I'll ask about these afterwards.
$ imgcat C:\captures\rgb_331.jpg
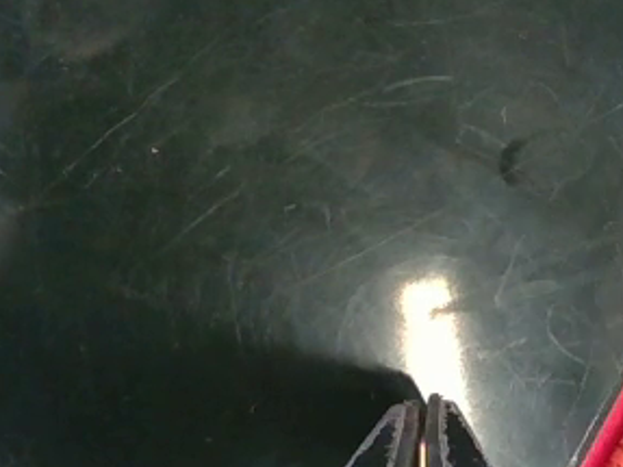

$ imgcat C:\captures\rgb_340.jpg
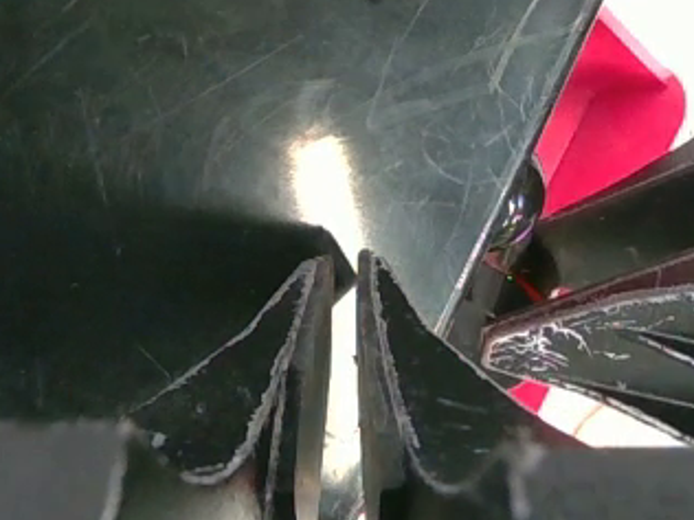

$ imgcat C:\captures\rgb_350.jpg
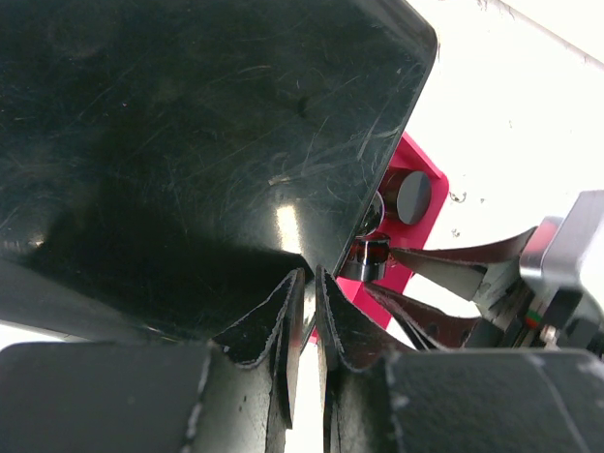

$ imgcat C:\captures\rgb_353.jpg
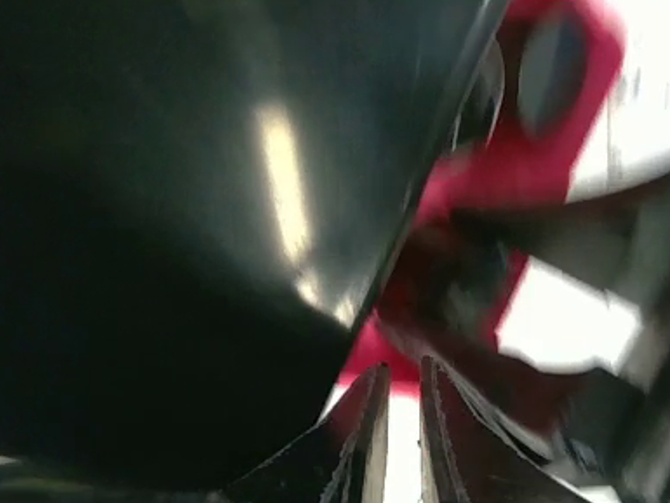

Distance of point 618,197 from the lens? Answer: 18.3 centimeters.
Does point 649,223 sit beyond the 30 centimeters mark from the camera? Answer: No.
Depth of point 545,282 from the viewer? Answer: 39.5 centimeters.
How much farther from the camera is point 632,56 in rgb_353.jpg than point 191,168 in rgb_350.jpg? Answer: 23.9 centimeters.
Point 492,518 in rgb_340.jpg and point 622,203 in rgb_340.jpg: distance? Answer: 19.3 centimeters.
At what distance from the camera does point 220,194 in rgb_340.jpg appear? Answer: 15.3 centimeters.
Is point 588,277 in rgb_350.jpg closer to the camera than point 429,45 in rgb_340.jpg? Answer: Yes.
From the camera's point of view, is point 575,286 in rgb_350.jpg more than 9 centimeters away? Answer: Yes.
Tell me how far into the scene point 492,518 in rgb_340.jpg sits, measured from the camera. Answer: 4.5 centimeters.
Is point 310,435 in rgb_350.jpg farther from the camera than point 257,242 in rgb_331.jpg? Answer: Yes.
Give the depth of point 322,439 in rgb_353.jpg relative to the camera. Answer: 10.2 centimeters.
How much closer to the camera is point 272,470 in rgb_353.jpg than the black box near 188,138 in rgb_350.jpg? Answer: 4.7 centimeters.
